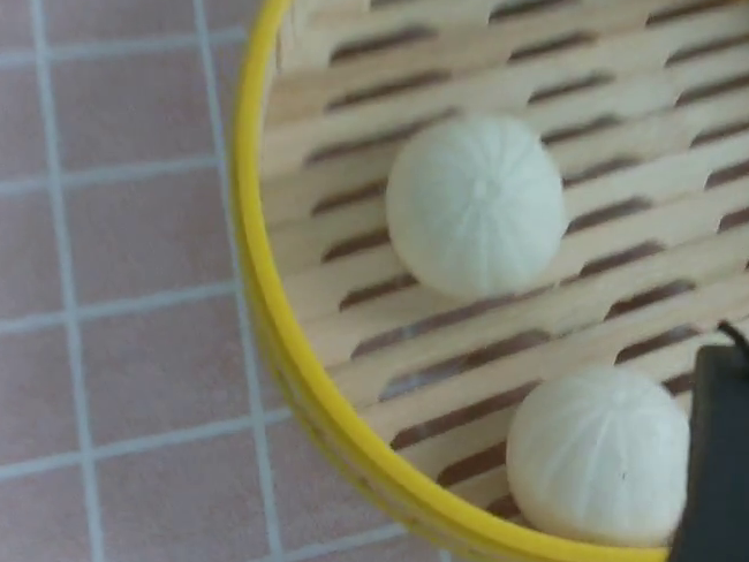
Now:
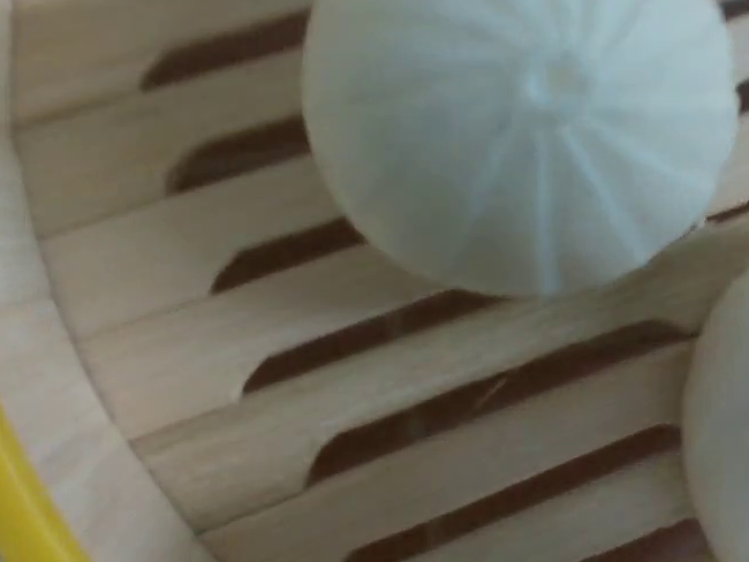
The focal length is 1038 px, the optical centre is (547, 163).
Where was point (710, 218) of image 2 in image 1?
[561, 282]
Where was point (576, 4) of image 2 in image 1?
[496, 161]
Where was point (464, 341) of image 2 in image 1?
[447, 322]
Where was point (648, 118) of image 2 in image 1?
[524, 206]
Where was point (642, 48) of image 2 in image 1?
[521, 179]
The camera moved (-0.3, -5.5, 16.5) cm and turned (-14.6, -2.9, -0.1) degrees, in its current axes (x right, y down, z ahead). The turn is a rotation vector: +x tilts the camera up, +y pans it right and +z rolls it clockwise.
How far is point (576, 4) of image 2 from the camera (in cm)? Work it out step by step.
Same point in image 1: (496, 161)
Lens distortion: small
Corrected for the turn = (496, 161) rotated by (14.6, 2.9, 0.1) degrees = (548, -109)
Shift in y = -109 - 4 = -113 px
Pixels from centre = -109 - 163 = -272 px
Depth = (focal length · move down - pixels from centre · move ahead) / shift = (1038 · (-5.5) - (-272) · 16.5) / (-113) = (-5709 - (-4488)) / (-113) = -1221 / (-113) = 10.8 cm
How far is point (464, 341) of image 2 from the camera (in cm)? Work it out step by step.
Same point in image 1: (447, 322)
Lens distortion: small
Corrected for the turn = (447, 322) rotated by (14.6, 2.9, 0.1) degrees = (501, 56)
Shift in y = 56 - 341 = -285 px
Pixels from centre = 56 - 163 = -107 px
Depth = (focal length · move down - pixels from centre · move ahead) / shift = (1038 · (-5.5) - (-107) · 16.5) / (-285) = (-5709 - (-1765.5)) / (-285) = -3943.5 / (-285) = 13.8 cm
